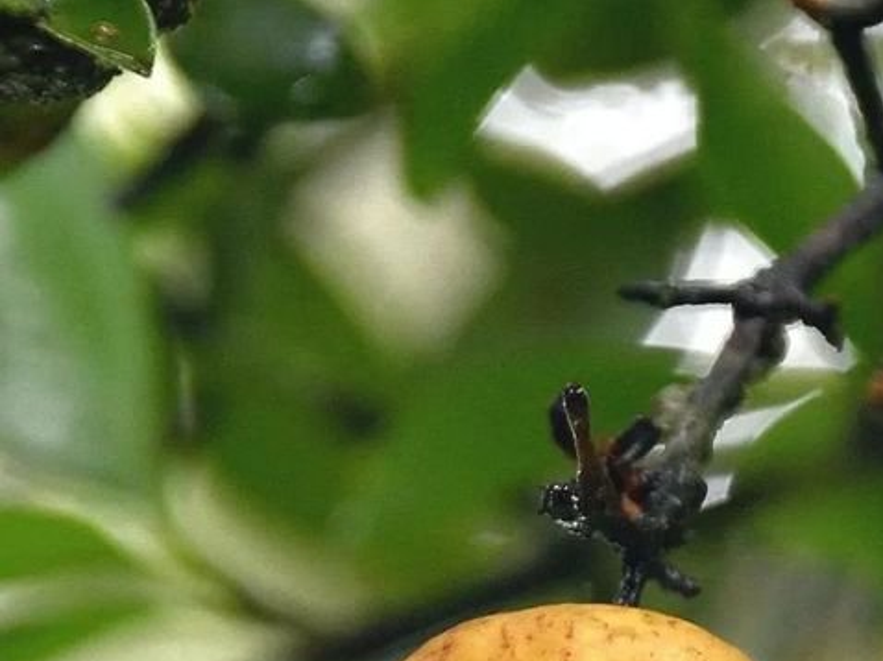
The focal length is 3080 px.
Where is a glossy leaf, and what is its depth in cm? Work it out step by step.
Location: (270, 58)
Opposite edges: (189, 24), (374, 96)
Size in the image = √((374 - 189)² + (96 - 24)²) = 199 px
Actual size ≈ 2.2 cm
Depth = focal length × actual size / size in the image = 3080 × 2.2 / 199 = 34.1 cm
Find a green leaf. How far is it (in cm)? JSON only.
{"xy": [505, 0], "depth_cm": 35.4}
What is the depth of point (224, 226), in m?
0.432
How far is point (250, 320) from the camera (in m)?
0.439
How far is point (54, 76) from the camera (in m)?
0.259
